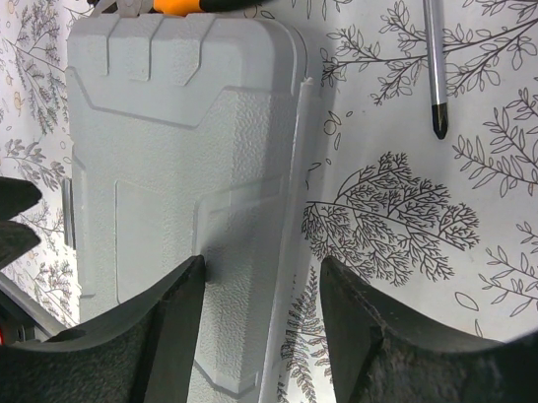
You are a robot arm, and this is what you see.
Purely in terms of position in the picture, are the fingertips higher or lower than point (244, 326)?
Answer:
The fingertips are higher in the picture.
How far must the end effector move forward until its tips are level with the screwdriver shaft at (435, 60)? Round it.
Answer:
That'd be 4 centimetres.
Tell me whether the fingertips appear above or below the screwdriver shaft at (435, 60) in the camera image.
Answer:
The fingertips appear below the screwdriver shaft at (435, 60) in the camera image.
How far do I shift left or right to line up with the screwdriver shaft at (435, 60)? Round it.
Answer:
About 6 centimetres right, I think.
